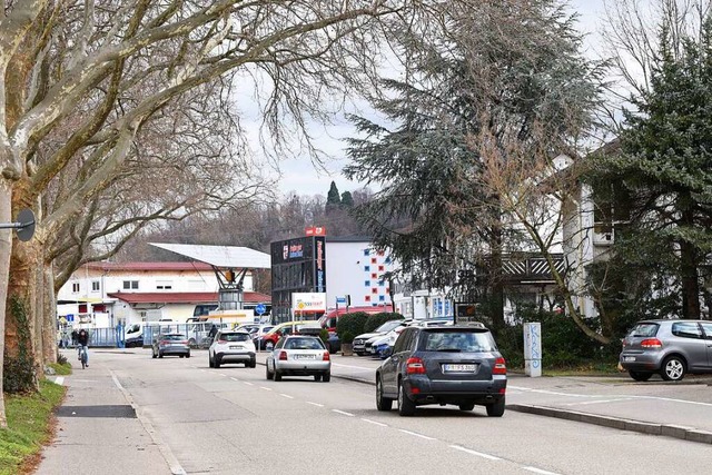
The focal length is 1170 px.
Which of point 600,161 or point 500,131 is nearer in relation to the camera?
point 600,161

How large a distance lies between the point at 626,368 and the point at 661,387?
308cm

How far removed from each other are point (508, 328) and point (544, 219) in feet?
16.6

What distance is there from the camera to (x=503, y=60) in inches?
1516

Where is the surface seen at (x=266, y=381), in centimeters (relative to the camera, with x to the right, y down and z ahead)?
(-295, 472, 3841)

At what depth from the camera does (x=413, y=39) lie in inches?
772

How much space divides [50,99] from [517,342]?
82.3 feet

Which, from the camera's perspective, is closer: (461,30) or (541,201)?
(461,30)

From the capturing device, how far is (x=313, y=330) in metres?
68.5

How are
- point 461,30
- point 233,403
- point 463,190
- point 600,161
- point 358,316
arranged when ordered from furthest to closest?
point 358,316
point 463,190
point 600,161
point 233,403
point 461,30

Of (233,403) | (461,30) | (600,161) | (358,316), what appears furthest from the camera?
(358,316)

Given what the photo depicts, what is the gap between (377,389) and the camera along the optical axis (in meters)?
23.8

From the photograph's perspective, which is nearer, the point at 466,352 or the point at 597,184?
the point at 466,352

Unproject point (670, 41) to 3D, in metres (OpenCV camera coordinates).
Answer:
(10.11, -6.30, 37.53)

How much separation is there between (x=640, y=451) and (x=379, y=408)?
9186 mm

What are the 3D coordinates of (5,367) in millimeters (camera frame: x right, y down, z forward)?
(-7292, 2704, 24250)

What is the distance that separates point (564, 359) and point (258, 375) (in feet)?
39.7

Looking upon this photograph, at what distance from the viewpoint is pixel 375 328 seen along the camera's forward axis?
60938mm

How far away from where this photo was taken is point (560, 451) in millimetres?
14938

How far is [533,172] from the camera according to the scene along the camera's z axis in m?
35.5

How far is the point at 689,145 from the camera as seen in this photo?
111ft

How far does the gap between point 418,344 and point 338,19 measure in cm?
602

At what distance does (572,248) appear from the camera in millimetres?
38594
